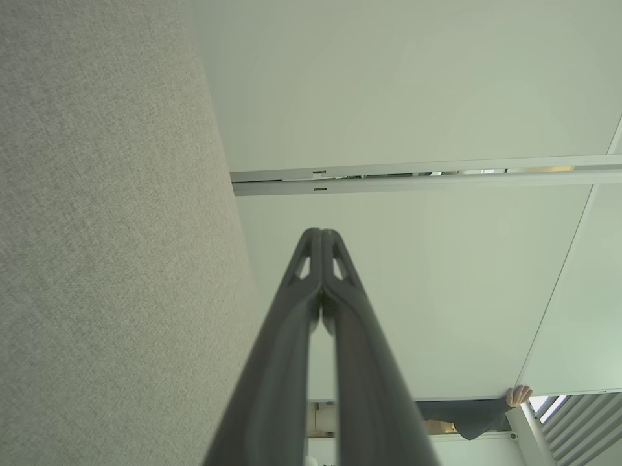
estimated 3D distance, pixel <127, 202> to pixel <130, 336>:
97 mm.
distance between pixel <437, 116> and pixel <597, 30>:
359 mm.
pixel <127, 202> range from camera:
222 mm.
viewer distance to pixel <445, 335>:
1146 mm.
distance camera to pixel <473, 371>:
1240 mm.
